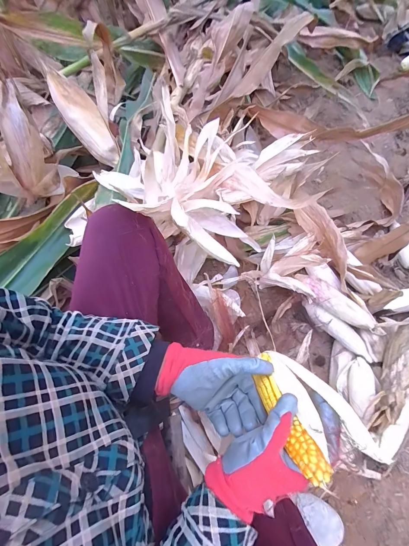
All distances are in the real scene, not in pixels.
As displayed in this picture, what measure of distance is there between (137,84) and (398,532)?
4.951 feet

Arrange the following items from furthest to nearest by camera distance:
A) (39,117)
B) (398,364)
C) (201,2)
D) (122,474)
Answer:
(201,2) > (39,117) > (398,364) > (122,474)

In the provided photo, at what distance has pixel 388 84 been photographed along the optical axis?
1352mm

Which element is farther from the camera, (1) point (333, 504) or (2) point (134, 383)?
(1) point (333, 504)

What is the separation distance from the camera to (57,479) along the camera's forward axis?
0.694 ft

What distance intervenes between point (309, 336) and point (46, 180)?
0.728 metres

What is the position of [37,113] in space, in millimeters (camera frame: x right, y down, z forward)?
(-528, -505, 843)

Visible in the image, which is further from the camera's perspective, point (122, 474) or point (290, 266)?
point (290, 266)

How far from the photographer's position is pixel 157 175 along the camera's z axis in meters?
0.623

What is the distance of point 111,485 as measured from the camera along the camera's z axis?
0.805 feet

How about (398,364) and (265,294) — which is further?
(265,294)

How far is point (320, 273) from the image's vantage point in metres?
0.755

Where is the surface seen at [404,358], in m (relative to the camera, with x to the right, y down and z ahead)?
(0.436, 0.185, 0.579)

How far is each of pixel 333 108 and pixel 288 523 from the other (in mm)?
1518

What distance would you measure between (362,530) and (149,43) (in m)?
1.554

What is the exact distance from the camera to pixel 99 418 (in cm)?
28.1

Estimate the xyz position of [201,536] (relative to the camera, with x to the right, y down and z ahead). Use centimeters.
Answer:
(-0.3, 25.3, 25.6)

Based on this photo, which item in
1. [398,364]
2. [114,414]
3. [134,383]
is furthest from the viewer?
[398,364]

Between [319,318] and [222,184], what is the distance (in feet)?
1.434

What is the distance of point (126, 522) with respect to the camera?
0.816 feet

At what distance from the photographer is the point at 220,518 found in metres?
0.259

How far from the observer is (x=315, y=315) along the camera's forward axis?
2.319ft

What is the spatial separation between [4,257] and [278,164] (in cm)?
72.4
